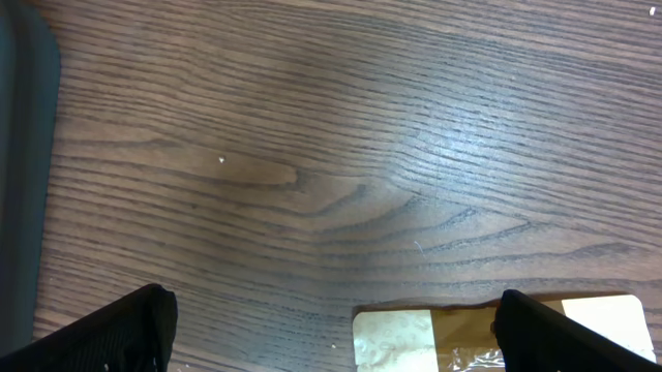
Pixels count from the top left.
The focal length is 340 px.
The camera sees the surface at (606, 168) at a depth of 7.1 inches.
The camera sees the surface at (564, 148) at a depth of 7.1 inches.
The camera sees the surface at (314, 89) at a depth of 7.4 inches.
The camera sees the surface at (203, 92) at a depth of 7.6 inches.
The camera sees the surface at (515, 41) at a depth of 7.0 inches.
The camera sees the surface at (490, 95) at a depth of 7.1 inches.
